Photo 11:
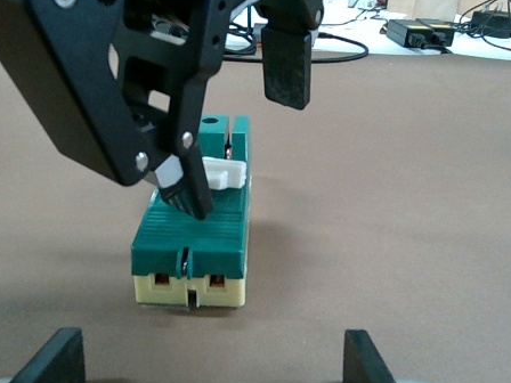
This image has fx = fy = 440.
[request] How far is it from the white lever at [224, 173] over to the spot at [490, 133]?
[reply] 0.276 m
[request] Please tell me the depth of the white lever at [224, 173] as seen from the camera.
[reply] 0.186 m
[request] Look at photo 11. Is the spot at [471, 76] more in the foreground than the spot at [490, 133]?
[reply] Nope
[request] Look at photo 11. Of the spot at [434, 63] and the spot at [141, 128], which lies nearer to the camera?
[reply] The spot at [141, 128]
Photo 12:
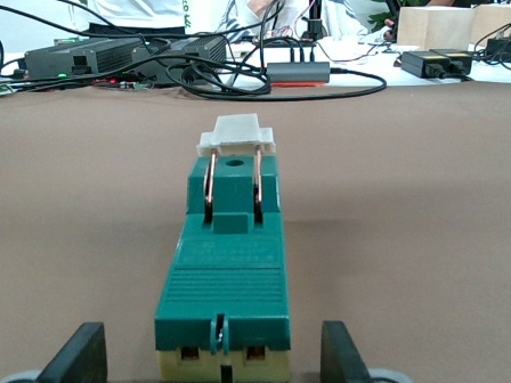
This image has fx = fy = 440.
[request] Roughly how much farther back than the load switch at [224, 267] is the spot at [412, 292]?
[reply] 0.032 m
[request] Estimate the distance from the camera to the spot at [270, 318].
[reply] 0.136 m
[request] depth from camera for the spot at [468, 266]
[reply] 0.208 m
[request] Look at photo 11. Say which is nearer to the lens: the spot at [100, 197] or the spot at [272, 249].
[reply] The spot at [272, 249]
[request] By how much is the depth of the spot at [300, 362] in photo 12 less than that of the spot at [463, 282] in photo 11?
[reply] 0.041 m
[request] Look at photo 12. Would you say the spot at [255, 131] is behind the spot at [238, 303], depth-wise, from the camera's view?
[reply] Yep
